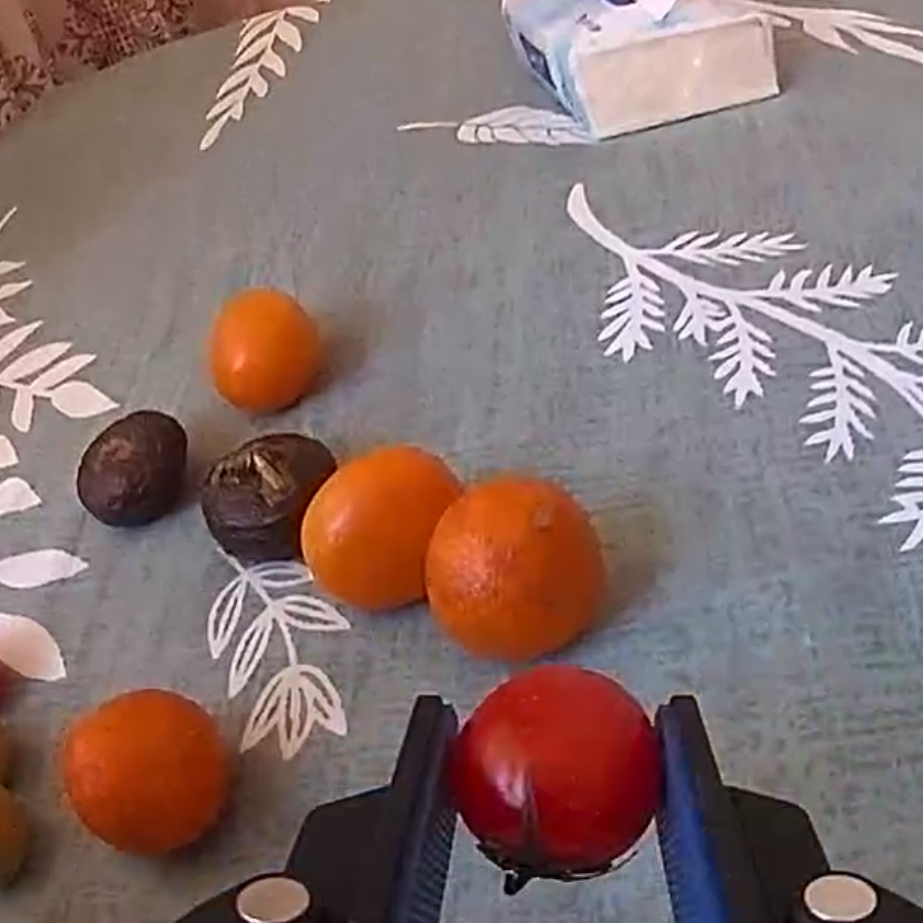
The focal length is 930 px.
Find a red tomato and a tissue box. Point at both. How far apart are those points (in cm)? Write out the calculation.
Red tomato: at (556, 772), depth ≈ 10.7 cm
Tissue box: at (641, 41), depth ≈ 35.4 cm
Gap in the image plane ≈ 22.5 cm
Depth gap = 35.4 − 10.7 = 24.7 cm
Straight-line distance = √(gap in the image plane² + depth gap²) = √(22.5² + 24.7²) = 33.4 cm
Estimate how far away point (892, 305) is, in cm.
27.5
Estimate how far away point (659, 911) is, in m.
0.16
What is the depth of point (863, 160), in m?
0.33
